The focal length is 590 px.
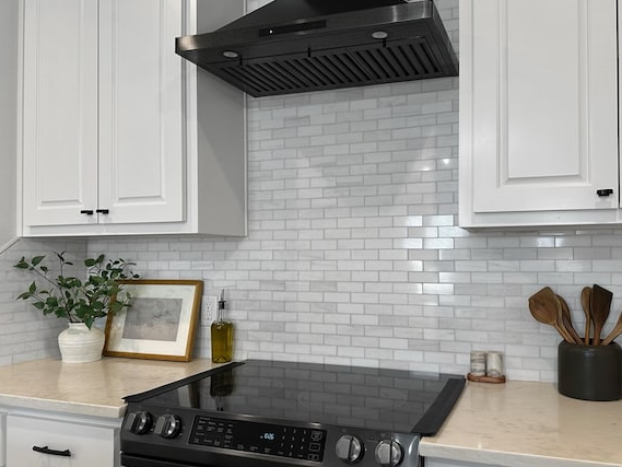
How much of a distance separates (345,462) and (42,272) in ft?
5.57

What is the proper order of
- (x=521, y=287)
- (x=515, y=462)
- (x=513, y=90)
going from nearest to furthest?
(x=515, y=462) → (x=513, y=90) → (x=521, y=287)

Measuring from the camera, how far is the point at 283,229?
2344 millimetres

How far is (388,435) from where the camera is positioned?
1.41m

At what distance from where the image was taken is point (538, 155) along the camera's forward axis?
1.63 m

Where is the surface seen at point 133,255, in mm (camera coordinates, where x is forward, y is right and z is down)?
(2630, -790, 97)

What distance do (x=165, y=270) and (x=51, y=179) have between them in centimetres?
59

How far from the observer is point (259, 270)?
2380mm

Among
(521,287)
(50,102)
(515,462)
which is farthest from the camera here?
(50,102)

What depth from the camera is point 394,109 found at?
2157 mm

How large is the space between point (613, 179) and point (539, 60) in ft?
1.28

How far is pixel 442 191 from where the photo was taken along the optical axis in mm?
2082

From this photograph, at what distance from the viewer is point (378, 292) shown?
2174 mm

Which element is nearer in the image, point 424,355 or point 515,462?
point 515,462

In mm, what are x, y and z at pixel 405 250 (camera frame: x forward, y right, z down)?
(2139, 344, 64)

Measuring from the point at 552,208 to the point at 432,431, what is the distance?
27.1 inches

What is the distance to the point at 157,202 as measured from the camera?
6.94 ft

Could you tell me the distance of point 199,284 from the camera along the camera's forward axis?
96.3 inches

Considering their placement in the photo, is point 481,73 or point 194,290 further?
point 194,290

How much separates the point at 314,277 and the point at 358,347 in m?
0.31

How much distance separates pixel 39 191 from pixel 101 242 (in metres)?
0.42

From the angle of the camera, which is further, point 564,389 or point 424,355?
point 424,355

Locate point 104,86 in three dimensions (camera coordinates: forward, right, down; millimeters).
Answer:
(2224, -783, -555)
